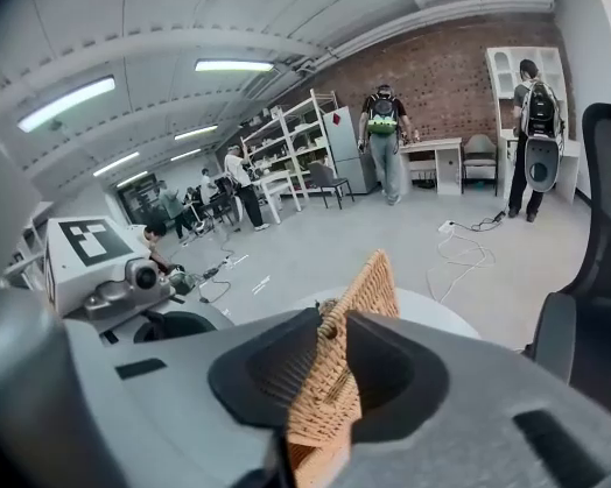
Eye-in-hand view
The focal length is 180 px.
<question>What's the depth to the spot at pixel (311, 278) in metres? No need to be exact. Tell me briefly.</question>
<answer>Depth: 1.6 metres.</answer>
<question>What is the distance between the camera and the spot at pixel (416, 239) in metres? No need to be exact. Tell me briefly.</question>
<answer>Somewhere near 1.5 metres.</answer>
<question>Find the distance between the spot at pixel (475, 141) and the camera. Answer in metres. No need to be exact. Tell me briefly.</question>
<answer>The depth is 1.5 metres.</answer>
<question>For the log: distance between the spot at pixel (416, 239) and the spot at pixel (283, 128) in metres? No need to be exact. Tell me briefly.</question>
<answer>Around 3.3 metres.</answer>
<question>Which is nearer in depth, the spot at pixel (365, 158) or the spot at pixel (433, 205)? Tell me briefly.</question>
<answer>That would be the spot at pixel (433, 205).</answer>
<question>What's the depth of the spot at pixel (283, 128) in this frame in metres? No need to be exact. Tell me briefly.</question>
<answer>Its depth is about 3.2 metres.</answer>
